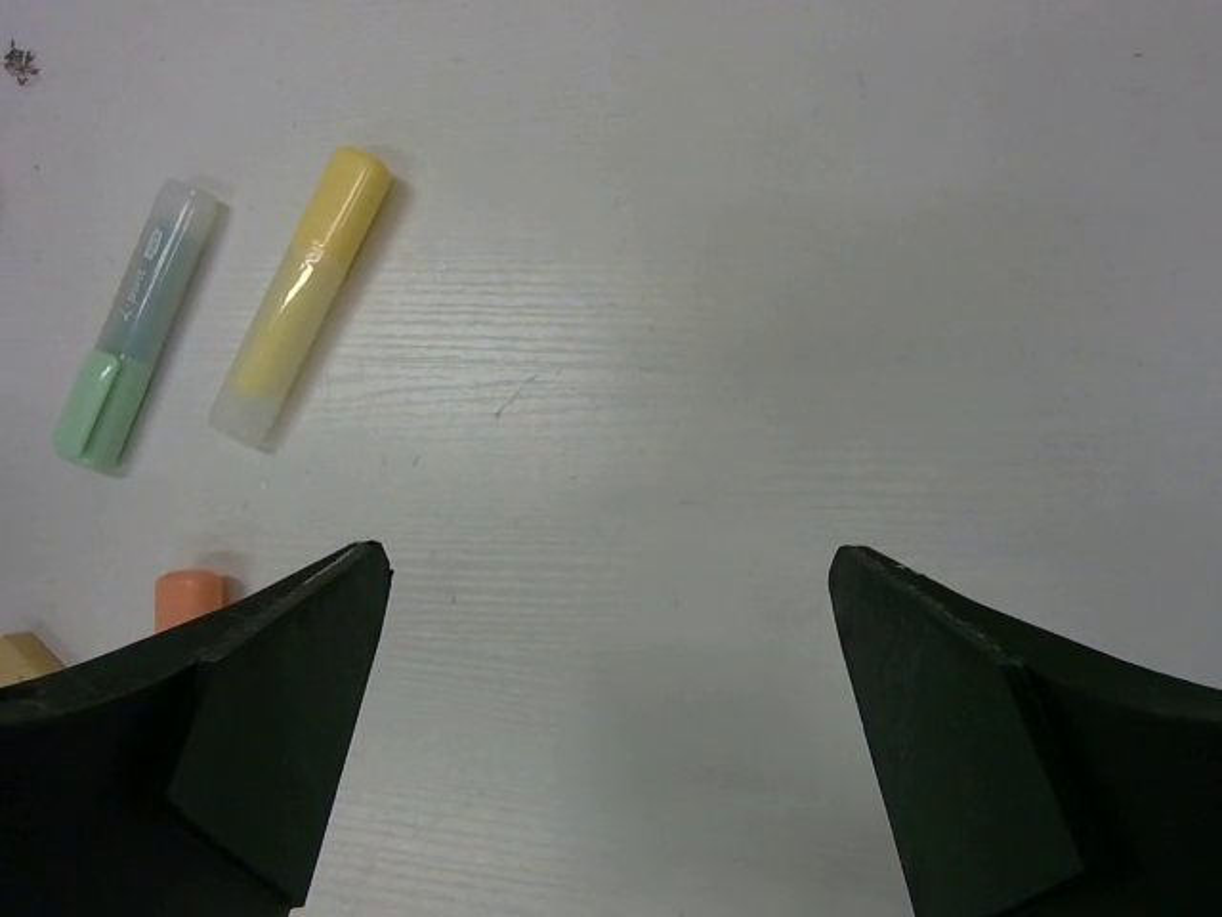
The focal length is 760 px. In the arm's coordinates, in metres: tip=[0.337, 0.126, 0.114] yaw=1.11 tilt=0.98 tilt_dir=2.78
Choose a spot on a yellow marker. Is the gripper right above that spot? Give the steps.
Yellow marker: at (354, 186)
Where the gripper would land: (656, 552)
Offset right in the image: about -0.107 m
Offset up in the image: about 0.133 m
Image right, in the arm's axes = (cos(yaw), sin(yaw)) = (cos(1.11), sin(1.11)) = (0.445, 0.896)
Image up, in the arm's axes = (-sin(yaw), cos(yaw)) = (-0.896, 0.445)
Move = offset right * image right + offset up * image up = -0.107 * (0.445, 0.896) + 0.133 * (-0.896, 0.445) = (-0.167, -0.037) m
Target = tip + move = (0.337, 0.126) + (-0.167, -0.037) = (0.170, 0.089) m
Length of the move = sqrt((-0.167)^2 + (-0.037)^2) = 0.171 m
Lined up (within 0.02 m)? 0.171 >= 0.02, so no
